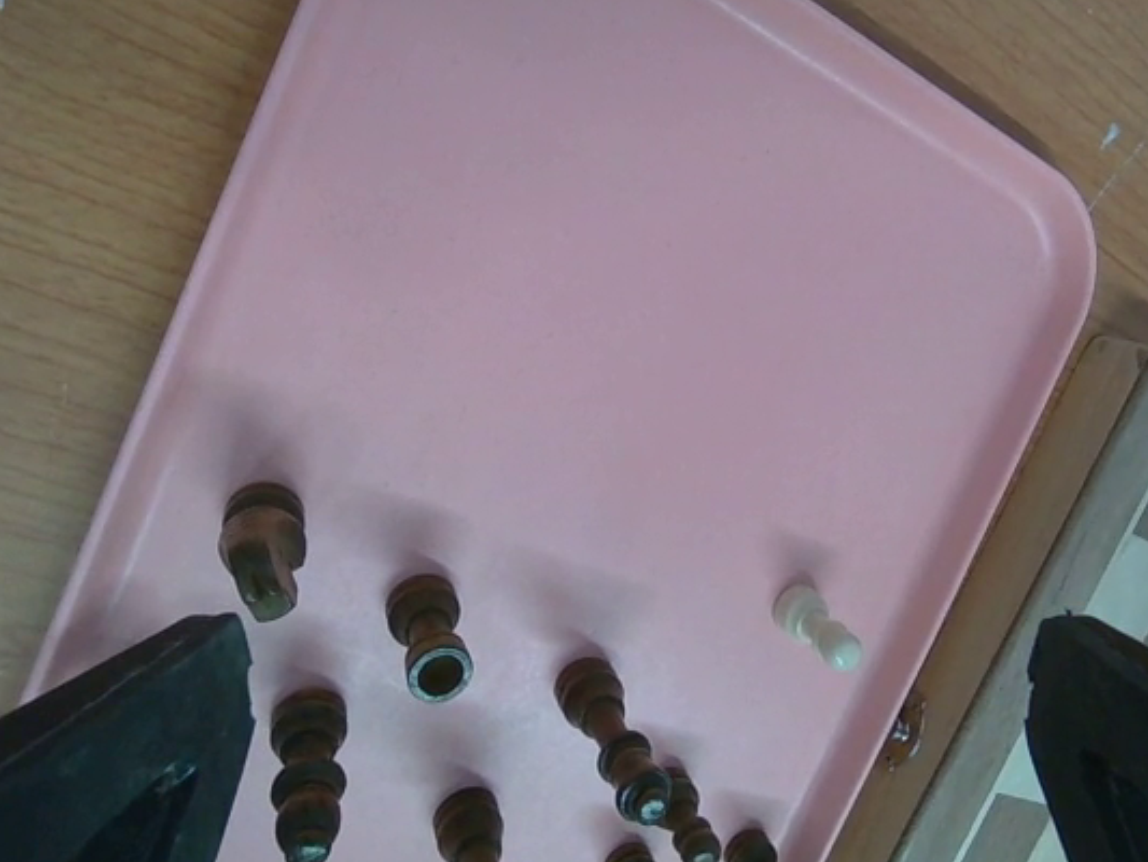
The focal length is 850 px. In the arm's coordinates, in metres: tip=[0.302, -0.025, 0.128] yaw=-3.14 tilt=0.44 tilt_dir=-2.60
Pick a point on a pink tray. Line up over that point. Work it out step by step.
Pink tray: at (621, 300)
Where the gripper would land: (462, 416)
Offset right in the picture ≈ 0.040 m
Offset up in the picture ≈ 0.025 m
Picture right, in the arm's axes = (cos(yaw), sin(yaw)) = (cos(-3.14), sin(-3.14)) = (-1.000, -0.002)
Picture up, in the arm's axes = (-sin(yaw), cos(yaw)) = (0.002, -1.000)
Move = offset right * picture right + offset up * picture up = 0.040 * (-1.000, -0.002) + 0.025 * (0.002, -1.000) = (-0.040, -0.025) m
Target = tip + move = (0.302, -0.025) + (-0.040, -0.025) = (0.262, -0.050) m
Distance to move = sqrt((-0.040)^2 + (-0.025)^2) = 0.047 m
Lined up to begin with (within 0.02 m)? 0.047 >= 0.02, so no
